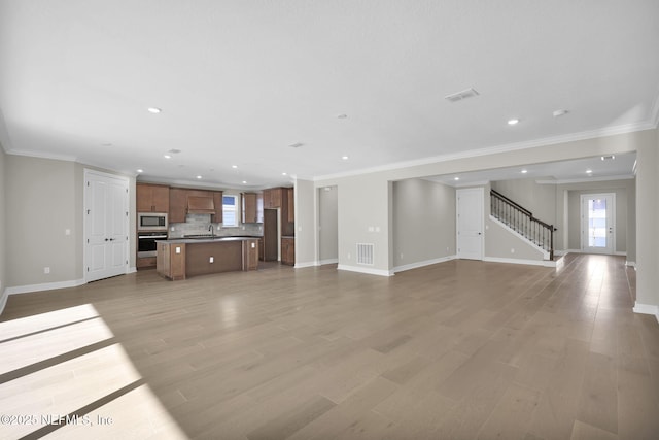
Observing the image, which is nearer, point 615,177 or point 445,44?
point 445,44

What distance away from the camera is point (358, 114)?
3682mm

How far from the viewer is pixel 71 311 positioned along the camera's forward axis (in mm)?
4367

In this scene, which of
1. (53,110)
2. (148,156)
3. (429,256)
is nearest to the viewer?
(53,110)

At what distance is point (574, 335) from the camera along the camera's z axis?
10.9 ft

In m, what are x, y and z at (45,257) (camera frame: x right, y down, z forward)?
(-5.60, 0.73, 5.77)

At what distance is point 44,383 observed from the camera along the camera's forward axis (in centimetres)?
241

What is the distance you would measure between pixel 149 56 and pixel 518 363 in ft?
13.6

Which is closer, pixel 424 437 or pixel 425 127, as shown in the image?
pixel 424 437

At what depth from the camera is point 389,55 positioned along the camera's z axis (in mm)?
2385

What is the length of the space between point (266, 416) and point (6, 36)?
325 cm

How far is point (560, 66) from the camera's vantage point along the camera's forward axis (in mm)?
2555

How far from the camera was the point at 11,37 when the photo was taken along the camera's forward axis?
212 centimetres

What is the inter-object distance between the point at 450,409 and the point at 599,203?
12.8 meters

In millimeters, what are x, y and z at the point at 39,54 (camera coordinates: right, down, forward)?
(-2319, -1326, 2340)

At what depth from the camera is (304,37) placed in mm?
2154

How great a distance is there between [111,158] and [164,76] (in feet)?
14.9

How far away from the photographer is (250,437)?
1.76 m

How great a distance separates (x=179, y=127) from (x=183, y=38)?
226cm

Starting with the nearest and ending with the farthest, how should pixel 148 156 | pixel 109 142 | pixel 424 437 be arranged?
pixel 424 437, pixel 109 142, pixel 148 156

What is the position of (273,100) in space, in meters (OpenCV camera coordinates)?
(-0.62, -1.33, 3.25)

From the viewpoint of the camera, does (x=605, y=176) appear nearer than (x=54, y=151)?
No

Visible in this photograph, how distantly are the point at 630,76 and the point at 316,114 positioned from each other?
10.3 ft
